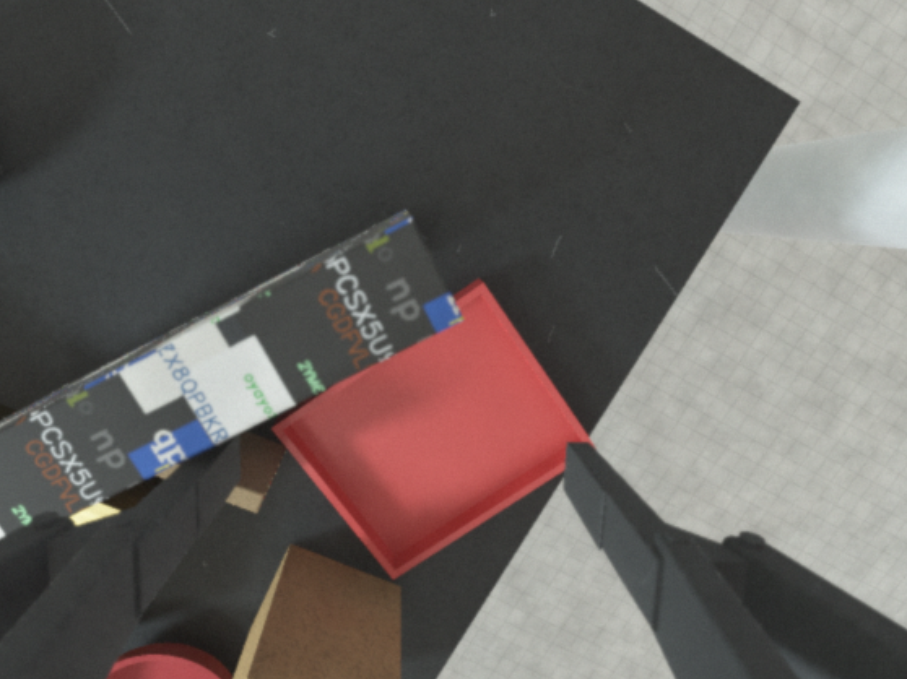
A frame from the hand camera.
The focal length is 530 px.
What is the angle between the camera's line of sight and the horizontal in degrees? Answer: 74°
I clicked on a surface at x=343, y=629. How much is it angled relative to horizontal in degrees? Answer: 90°
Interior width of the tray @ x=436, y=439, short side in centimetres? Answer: 11 cm
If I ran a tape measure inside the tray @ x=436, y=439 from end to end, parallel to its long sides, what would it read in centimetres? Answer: 14 cm
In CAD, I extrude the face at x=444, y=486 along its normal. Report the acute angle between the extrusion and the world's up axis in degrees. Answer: 0°
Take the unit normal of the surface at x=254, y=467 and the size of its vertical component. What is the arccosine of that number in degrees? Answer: 90°
